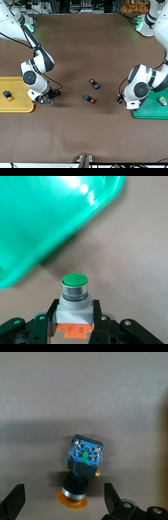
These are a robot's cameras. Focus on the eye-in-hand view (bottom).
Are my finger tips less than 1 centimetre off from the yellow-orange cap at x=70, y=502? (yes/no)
no
